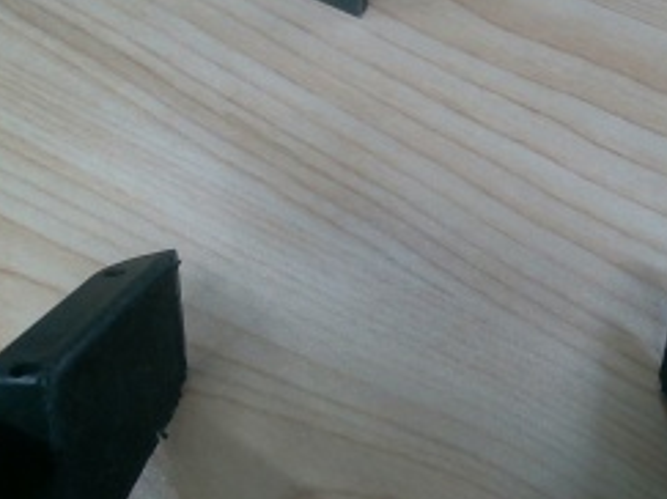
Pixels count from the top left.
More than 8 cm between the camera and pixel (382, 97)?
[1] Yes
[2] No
[1] Yes

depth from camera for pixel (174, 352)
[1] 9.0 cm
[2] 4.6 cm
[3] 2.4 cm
[1] 9.0 cm

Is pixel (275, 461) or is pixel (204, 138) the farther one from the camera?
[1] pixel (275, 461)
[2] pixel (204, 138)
[2] pixel (204, 138)

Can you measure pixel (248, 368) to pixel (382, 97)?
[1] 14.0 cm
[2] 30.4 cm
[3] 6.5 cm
[3] 6.5 cm

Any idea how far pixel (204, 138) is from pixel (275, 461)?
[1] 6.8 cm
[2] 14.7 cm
[1] 6.8 cm

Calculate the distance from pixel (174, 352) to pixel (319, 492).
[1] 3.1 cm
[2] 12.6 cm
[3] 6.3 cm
[1] 3.1 cm

